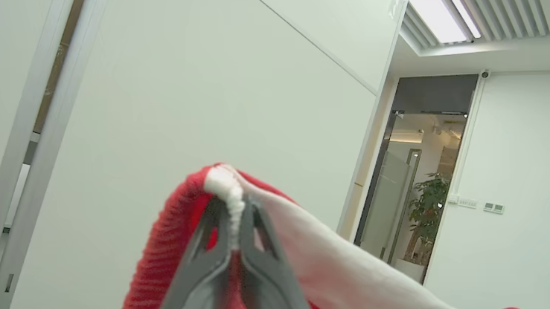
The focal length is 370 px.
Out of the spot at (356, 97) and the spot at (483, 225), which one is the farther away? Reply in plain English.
The spot at (483, 225), by depth.
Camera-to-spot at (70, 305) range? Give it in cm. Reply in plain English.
Depth: 66 cm.
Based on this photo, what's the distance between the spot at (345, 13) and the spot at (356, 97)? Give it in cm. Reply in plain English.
I get 28 cm.
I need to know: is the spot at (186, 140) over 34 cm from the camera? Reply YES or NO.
YES.
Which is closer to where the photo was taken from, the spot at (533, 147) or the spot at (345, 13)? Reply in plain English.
The spot at (345, 13), by the look of it.
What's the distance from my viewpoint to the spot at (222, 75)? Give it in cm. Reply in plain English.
Maybe 91 cm.
